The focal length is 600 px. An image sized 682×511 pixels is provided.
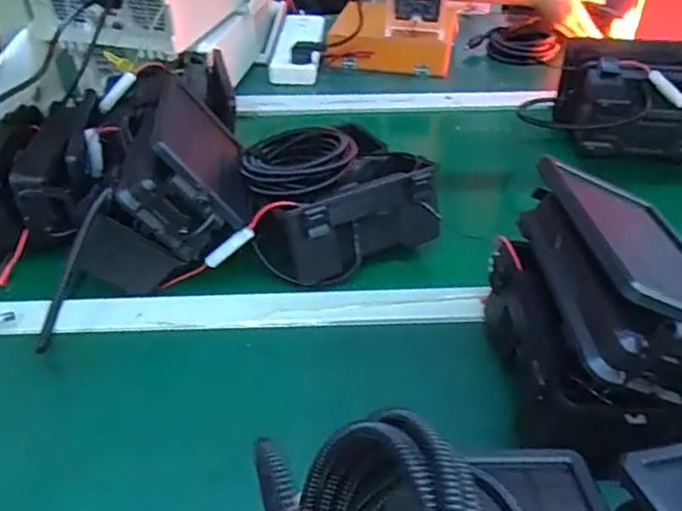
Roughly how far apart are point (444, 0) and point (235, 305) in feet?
2.02

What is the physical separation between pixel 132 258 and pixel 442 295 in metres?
0.29

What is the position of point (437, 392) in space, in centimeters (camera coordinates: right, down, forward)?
(9.1, 12.8, 56.1)

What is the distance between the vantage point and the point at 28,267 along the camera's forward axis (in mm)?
626

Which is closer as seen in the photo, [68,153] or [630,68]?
[68,153]

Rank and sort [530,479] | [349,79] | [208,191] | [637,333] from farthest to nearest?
1. [349,79]
2. [208,191]
3. [637,333]
4. [530,479]

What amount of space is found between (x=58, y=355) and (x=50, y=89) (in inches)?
18.59

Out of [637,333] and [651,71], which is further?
[651,71]

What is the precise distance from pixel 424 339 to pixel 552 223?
0.17 m

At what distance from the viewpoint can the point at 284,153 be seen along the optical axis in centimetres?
64.6

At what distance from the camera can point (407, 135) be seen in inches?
40.94

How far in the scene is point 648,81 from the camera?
740 millimetres

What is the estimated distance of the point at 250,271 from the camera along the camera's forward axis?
64.3cm

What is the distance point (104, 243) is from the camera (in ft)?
1.77

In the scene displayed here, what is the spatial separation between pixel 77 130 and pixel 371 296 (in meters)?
0.35

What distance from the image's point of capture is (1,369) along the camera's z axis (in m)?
0.51

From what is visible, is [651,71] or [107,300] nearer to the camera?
[107,300]

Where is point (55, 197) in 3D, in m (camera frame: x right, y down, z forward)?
(-0.291, -0.059, 0.611)

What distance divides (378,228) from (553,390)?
24.8 cm

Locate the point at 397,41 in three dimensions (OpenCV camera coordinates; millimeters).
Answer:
(91, -343, 961)

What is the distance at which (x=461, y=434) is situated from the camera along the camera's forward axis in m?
0.56

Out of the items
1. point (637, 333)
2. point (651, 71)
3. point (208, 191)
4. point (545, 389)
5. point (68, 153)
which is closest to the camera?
point (637, 333)

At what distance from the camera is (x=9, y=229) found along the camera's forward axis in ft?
2.11
